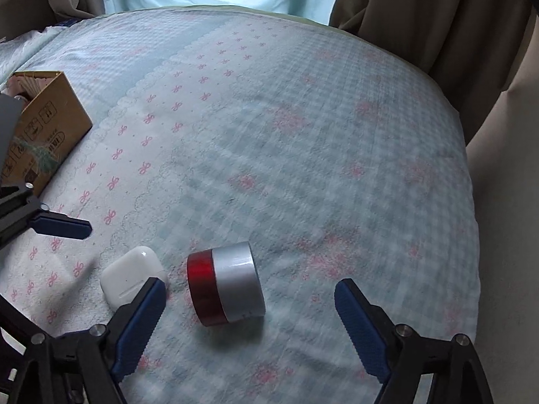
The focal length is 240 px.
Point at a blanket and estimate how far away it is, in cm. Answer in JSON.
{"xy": [286, 129], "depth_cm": 23.8}
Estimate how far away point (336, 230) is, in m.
0.188
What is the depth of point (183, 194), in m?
0.207
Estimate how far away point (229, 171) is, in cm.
21.4
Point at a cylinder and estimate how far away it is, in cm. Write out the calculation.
Position in the image: (226, 282)
Endpoints: (190, 292), (258, 277)
Apparent span = √((258 - 190)² + (292 - 277)²) = 70 px
Physical span ≈ 4.1 cm
Depth = focal length · physical span / apparent span = 240 · 4.1 / 70 = 14.1 cm
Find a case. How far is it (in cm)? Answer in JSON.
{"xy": [132, 274], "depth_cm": 16.1}
